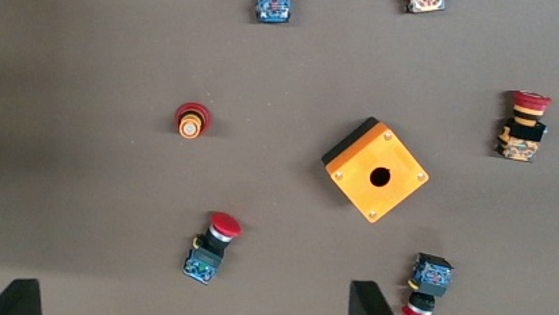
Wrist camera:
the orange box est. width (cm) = 7.6
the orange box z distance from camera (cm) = 53.8
